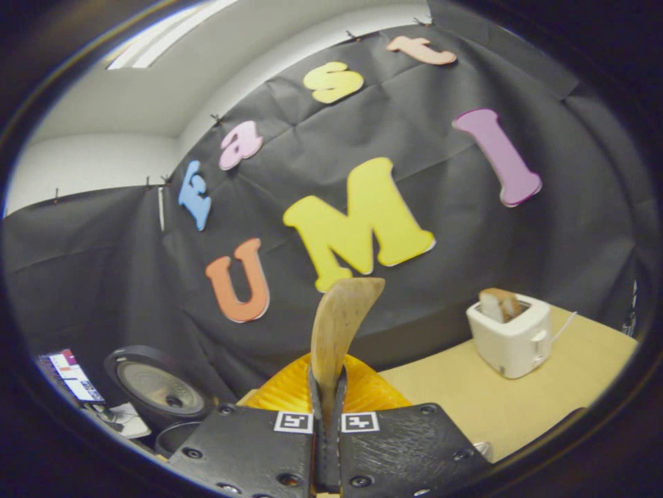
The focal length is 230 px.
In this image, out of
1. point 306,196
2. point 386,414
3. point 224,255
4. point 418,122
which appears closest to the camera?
point 386,414

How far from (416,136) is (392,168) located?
0.128 meters

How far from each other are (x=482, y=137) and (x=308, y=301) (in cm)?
72.2

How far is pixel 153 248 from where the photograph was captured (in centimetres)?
95.5

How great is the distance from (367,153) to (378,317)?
1.644ft

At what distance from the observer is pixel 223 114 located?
90.1 cm

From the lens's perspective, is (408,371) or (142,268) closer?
(408,371)

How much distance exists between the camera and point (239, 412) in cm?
6.0

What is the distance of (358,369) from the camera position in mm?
106

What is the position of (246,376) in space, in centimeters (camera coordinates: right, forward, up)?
(-37.9, 80.6, -63.4)

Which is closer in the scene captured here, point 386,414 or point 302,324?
point 386,414

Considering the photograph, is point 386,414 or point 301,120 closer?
point 386,414

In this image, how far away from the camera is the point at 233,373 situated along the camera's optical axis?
2.732 ft

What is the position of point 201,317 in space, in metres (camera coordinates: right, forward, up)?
(-0.596, 0.870, -0.339)

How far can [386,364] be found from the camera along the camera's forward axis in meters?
0.589

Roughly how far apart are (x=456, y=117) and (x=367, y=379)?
2.191ft

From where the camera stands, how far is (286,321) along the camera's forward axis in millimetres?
691

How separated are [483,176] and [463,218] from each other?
0.448 ft

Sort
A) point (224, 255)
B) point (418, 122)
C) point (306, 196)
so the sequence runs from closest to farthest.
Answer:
1. point (418, 122)
2. point (306, 196)
3. point (224, 255)

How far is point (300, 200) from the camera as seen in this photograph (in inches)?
26.05

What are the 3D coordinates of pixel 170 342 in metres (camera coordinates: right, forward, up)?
(-0.785, 0.808, -0.492)

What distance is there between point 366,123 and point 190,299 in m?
1.089

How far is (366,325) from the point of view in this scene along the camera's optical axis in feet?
1.922
